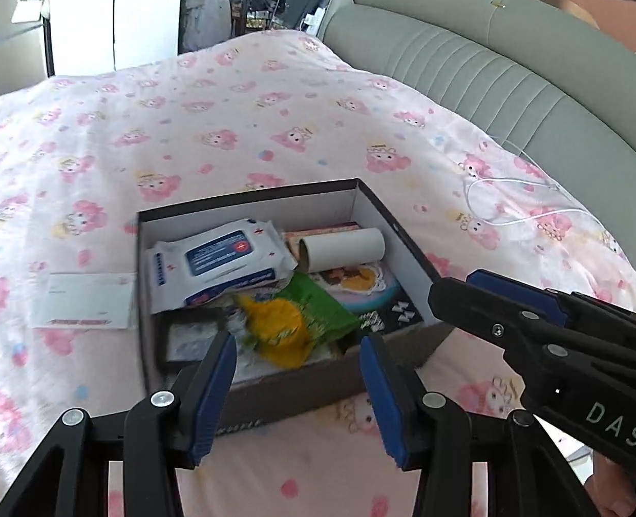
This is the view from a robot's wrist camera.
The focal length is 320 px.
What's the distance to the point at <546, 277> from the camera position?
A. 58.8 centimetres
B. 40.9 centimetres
B
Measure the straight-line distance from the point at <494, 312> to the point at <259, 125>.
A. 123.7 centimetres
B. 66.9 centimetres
B
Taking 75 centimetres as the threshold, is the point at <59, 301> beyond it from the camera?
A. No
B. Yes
A
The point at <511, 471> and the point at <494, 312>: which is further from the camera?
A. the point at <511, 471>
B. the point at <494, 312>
B
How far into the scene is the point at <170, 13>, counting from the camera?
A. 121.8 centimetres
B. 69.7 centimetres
A
